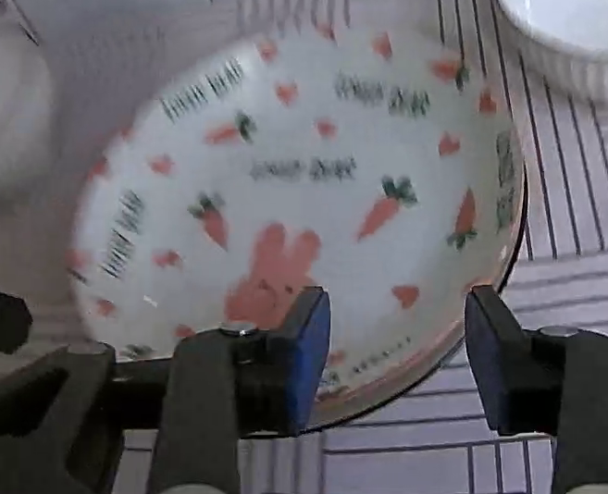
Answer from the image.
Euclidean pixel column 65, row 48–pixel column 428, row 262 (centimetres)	34
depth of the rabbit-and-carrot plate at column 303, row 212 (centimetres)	31
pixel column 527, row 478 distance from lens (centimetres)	23
